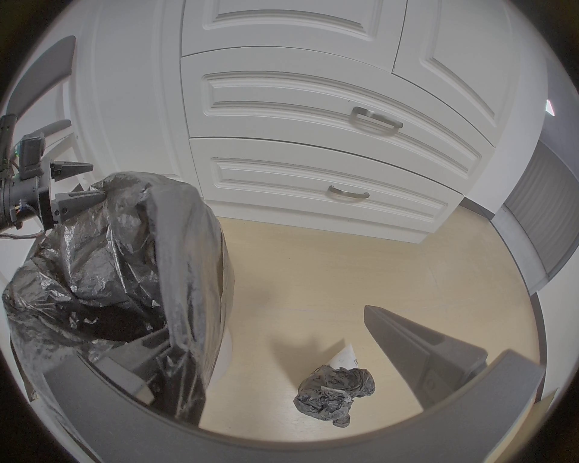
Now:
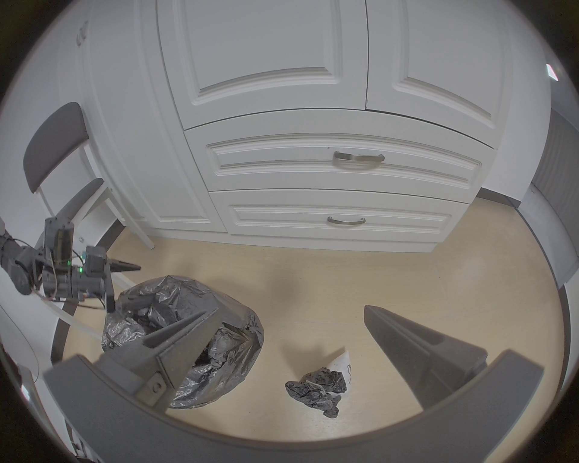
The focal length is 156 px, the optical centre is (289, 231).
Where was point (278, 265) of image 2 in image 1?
[262, 242]
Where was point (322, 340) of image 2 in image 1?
[318, 332]
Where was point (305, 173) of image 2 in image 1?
[316, 125]
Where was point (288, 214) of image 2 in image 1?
[284, 176]
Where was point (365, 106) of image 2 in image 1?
[392, 70]
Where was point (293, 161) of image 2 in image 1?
[305, 109]
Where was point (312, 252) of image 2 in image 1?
[302, 231]
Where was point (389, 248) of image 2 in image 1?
[383, 234]
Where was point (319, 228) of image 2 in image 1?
[317, 199]
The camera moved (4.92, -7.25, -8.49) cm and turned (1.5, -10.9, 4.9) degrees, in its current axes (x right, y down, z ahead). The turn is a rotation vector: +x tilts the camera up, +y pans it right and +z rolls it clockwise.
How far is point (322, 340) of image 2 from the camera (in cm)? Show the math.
Same point in image 1: (318, 332)
Lens distortion: too large to triangulate
Estimated depth ≈ 36.4 cm
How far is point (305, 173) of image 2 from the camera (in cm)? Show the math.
Same point in image 1: (316, 125)
Lens distortion: too large to triangulate
Estimated depth ≈ 34.6 cm
